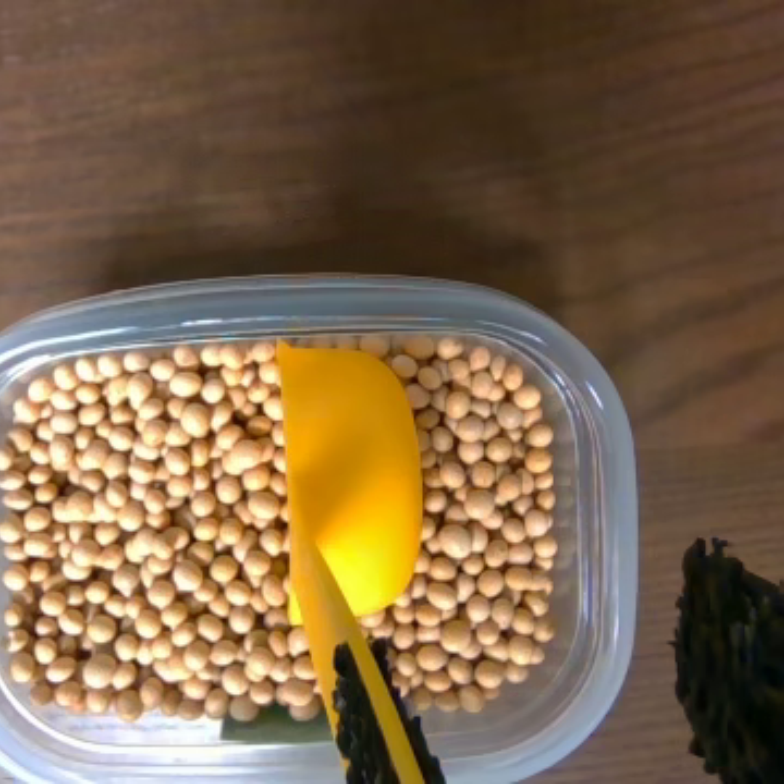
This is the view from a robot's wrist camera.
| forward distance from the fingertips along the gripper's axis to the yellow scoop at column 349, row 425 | 61 mm |
